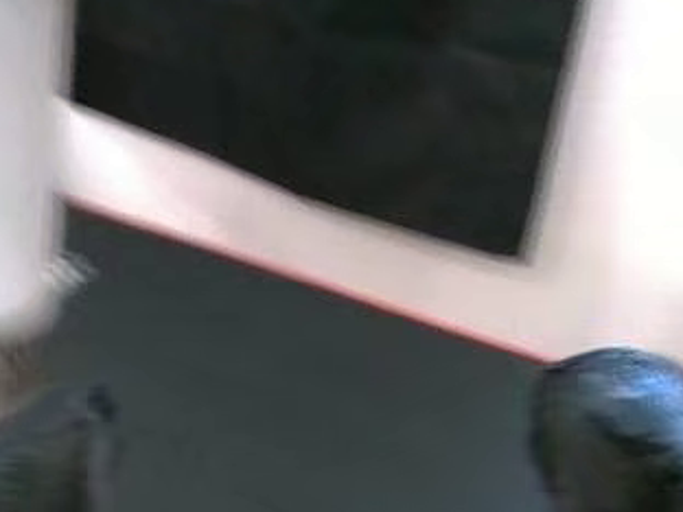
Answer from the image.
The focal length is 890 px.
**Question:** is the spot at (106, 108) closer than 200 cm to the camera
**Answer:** Yes.

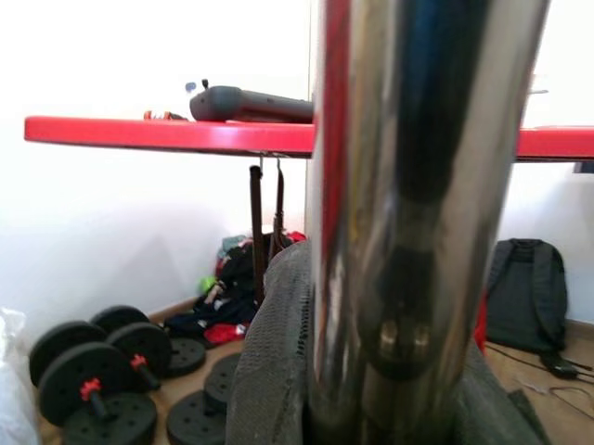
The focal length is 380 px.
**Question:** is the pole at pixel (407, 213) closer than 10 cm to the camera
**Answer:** Yes.

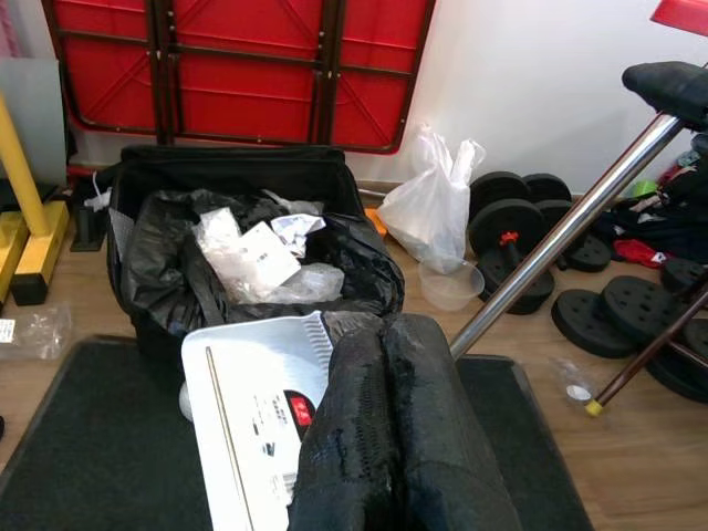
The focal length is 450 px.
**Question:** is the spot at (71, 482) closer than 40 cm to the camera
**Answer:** No.

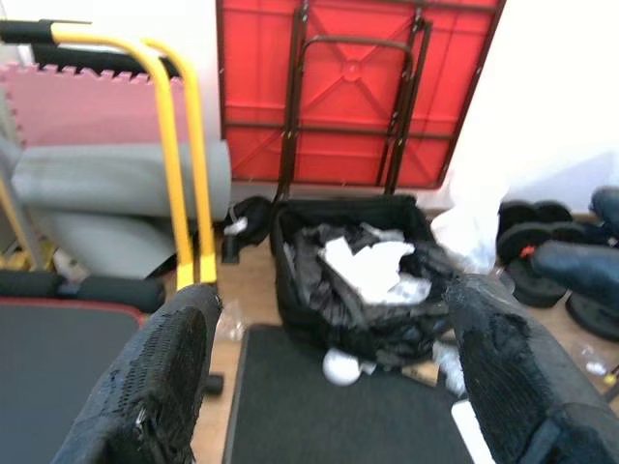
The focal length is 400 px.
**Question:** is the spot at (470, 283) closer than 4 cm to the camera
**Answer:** No.

